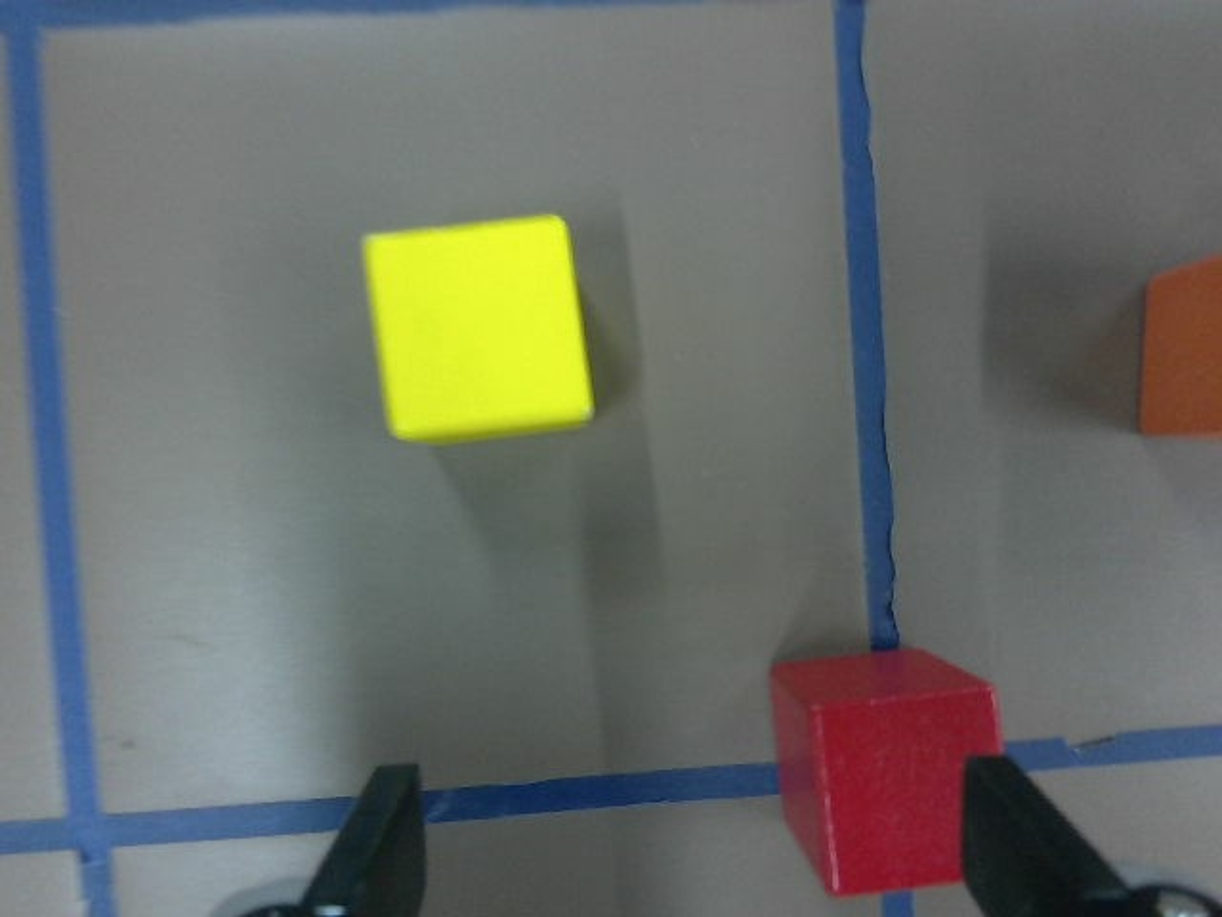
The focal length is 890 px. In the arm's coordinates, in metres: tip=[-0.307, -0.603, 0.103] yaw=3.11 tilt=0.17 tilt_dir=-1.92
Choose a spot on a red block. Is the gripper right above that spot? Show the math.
Red block: at (881, 730)
Going straight down, the gripper lands at: (642, 671)
Offset right in the picture ≈ 0.057 m
Offset up in the picture ≈ -0.007 m
Picture right, in the arm's axes = (cos(yaw), sin(yaw)) = (cos(3.11), sin(3.11)) = (-1.000, 0.032)
Picture up, in the arm's axes = (-sin(yaw), cos(yaw)) = (-0.032, -1.000)
Move = offset right × picture right + offset up × picture up = 0.057 × (-1.000, 0.032) + (-0.007) × (-0.032, -1.000) = (-0.057, 0.009) m
Target = tip + move = (-0.307, -0.603) + (-0.057, 0.009) = (-0.364, -0.594) m
Length of the move = √((-0.057)² + 0.009²) = 0.058 m
Lined up (within 0.02 m)? 0.058 ≥ 0.02, so no
